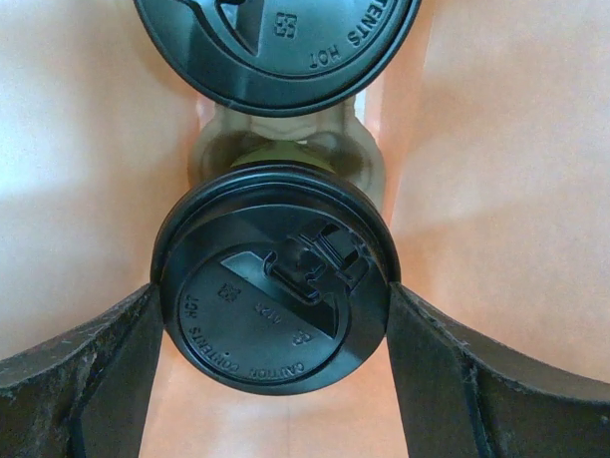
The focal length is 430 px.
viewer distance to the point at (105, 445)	4 inches
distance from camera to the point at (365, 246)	5 inches
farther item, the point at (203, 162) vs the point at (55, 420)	The point at (203, 162)
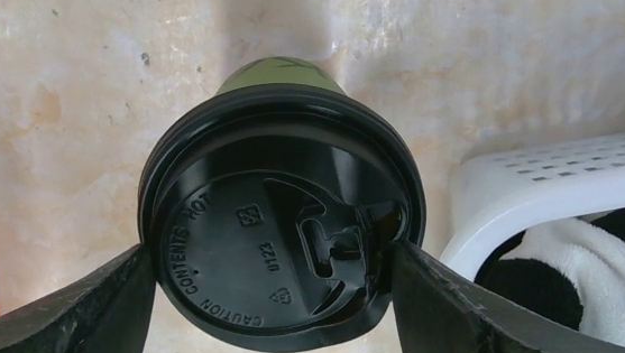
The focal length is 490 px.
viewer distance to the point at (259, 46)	9 inches
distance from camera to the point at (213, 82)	9 inches
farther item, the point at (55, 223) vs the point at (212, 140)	The point at (55, 223)
